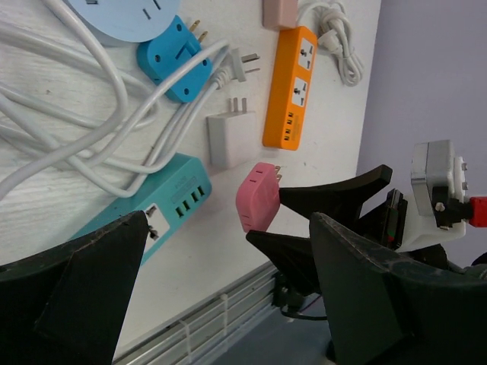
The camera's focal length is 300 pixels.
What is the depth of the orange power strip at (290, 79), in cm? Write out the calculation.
Physical size ≈ 15.4 cm
Edges: (279, 148), (300, 26)
Size in pixels = √((300 − 279)² + (148 − 26)²) = 124 px
Depth = focal length × physical size ÷ size in pixels = 300 × 15.4 ÷ 124 = 37.3 cm
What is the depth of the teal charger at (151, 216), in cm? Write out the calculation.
Physical size ≈ 5.0 cm
Edges: (133, 195), (168, 236)
Size in pixels = √((168 − 133)² + (236 − 195)²) = 54 px
Depth = focal length × physical size ÷ size in pixels = 300 × 5.0 ÷ 54 = 27.8 cm
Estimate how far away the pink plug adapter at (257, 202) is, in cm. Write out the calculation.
Physical size ≈ 6.3 cm
Edges: (257, 230), (259, 163)
Size in pixels = √((259 − 257)² + (230 − 163)²) = 67 px
Depth = focal length × physical size ÷ size in pixels = 300 × 6.3 ÷ 67 = 28.2 cm
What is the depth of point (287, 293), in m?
0.538
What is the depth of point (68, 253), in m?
0.091
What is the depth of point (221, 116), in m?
0.320
